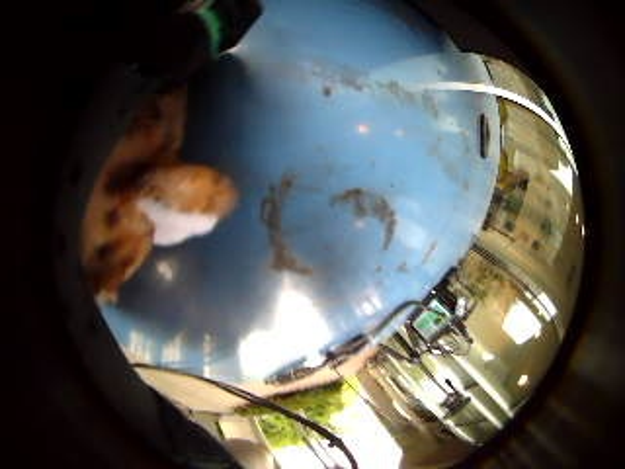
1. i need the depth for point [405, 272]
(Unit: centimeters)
13.4
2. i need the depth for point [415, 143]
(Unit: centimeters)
7.0
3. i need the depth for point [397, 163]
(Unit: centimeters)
7.0
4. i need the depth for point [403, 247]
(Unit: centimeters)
10.9
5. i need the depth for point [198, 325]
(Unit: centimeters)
6.3
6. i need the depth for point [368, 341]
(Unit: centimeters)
17.3
